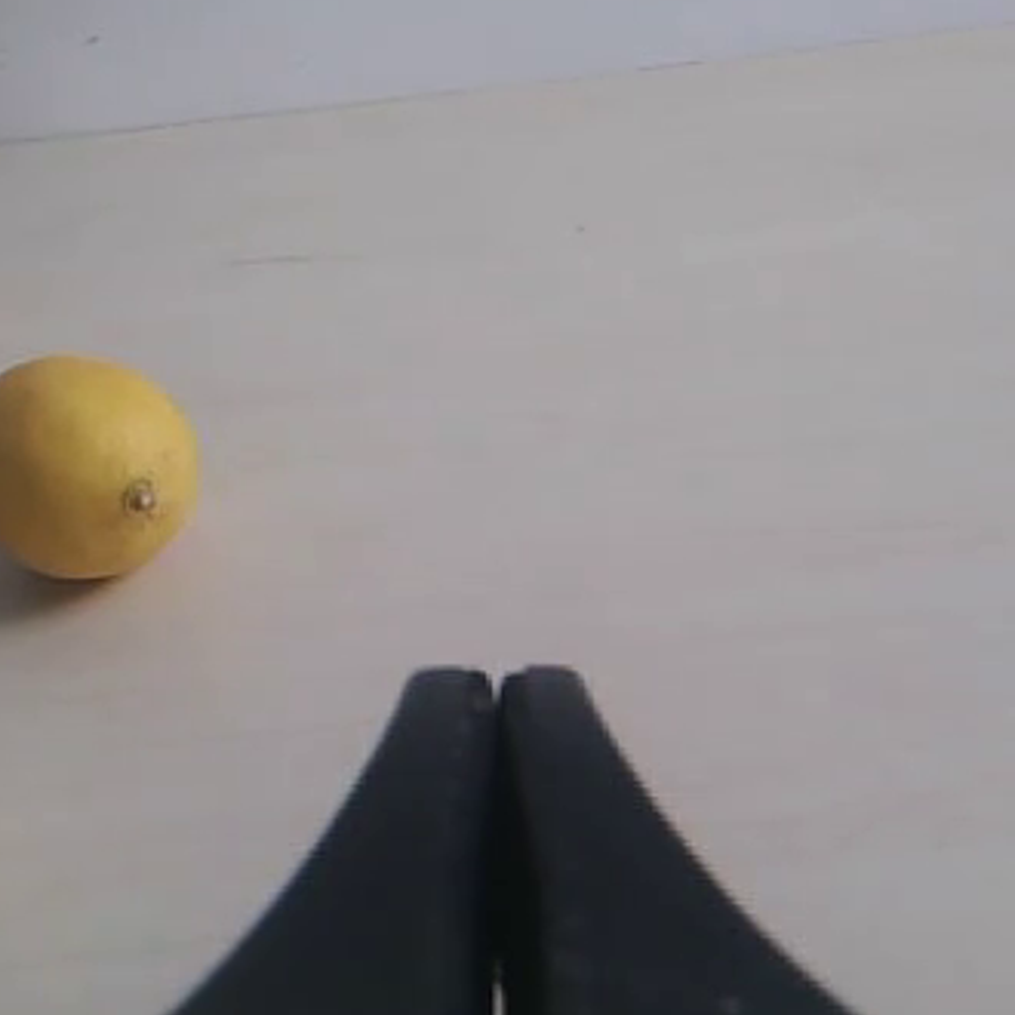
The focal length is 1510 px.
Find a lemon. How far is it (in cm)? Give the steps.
Position in the image: (78, 450)
Endpoints: (78, 358), (78, 576)
Apparent size = 576 − 358 = 218 px
True size ≈ 5.8 cm
Distance from the camera = focal length × true size / apparent size = 1510 × 5.8 / 218 = 40.2 cm
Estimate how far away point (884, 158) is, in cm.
59.2
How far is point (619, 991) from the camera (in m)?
0.07
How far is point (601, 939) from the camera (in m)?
0.08
